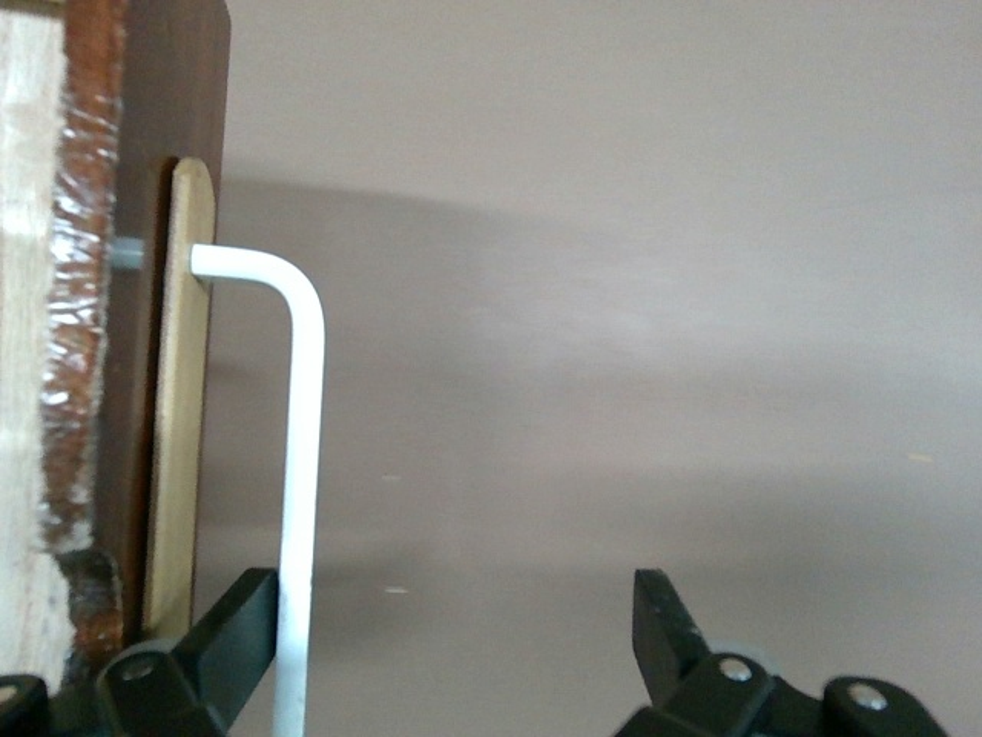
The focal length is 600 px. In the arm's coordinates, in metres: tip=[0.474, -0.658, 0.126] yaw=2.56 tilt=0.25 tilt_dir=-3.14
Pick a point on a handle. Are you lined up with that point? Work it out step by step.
Handle: pixel (303, 462)
Spot straight below the gripper: (420, 515)
Gap right in the picture ≈ -0.039 m
Gap up in the picture ≈ 0.040 m
Picture right, in the arm's axes = (cos(yaw), sin(yaw)) = (cos(2.56), sin(2.56)) = (-0.836, 0.549)
Picture up, in the arm's axes = (-sin(yaw), cos(yaw)) = (-0.549, -0.836)
Move = gap right × picture right + gap up × picture up = -0.039 × (-0.836, 0.549) + 0.040 × (-0.549, -0.836) = (0.011, -0.055) m
New position = tip + move = (0.474, -0.658) + (0.011, -0.055) = (0.485, -0.713) m
Distance to move = √(0.011² + (-0.055)²) = 0.056 m
Lined up (within 0.02 m)? 0.056 ≥ 0.02, so no
